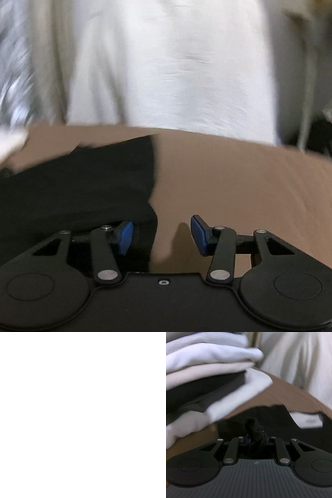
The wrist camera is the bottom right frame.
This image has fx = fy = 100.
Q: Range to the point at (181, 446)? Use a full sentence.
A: The point at (181, 446) is at a depth of 16.9 cm.
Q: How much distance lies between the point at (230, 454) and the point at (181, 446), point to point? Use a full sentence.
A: The direct distance between the point at (230, 454) and the point at (181, 446) works out to 17.4 cm.
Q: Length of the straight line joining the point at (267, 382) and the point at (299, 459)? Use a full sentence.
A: The distance separating the point at (267, 382) and the point at (299, 459) is roughly 34.6 cm.
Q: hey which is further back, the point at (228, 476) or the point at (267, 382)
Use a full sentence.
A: Of the point at (228, 476) and the point at (267, 382), the more remote from the camera is the point at (267, 382).
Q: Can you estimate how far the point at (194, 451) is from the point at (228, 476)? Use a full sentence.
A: Taking depth into account, the point at (228, 476) and the point at (194, 451) are 4.1 cm apart.
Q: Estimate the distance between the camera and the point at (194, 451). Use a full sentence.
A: The z-distance from the camera to the point at (194, 451) is 7.0 cm.
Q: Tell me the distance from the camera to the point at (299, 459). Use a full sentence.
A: The point at (299, 459) appears at a camera distance of 5.9 cm.
